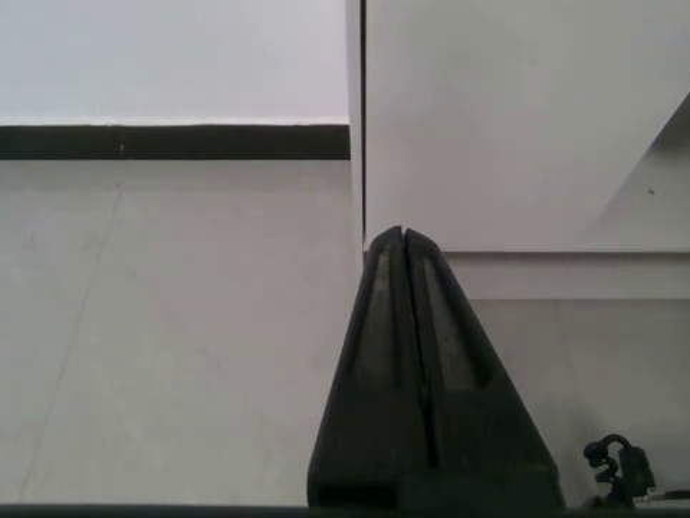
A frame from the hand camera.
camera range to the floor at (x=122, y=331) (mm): 649
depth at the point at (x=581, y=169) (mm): 431
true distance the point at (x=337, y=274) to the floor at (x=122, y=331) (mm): 304
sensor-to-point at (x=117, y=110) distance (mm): 728
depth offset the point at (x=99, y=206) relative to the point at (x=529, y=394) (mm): 159
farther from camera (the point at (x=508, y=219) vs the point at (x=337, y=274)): point at (x=337, y=274)
